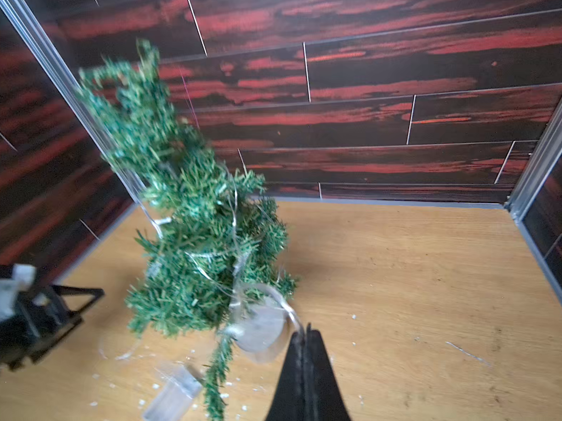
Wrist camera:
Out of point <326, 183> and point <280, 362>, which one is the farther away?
Point <326, 183> is farther.
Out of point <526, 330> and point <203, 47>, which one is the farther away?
Point <203, 47> is farther.
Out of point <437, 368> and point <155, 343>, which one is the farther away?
Point <155, 343> is farther.
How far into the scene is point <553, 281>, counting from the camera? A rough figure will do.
That's 41 centimetres.
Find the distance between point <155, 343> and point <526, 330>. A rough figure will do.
Just about 68 centimetres.
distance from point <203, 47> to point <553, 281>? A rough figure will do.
Around 85 centimetres.
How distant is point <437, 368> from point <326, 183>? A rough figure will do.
~47 centimetres
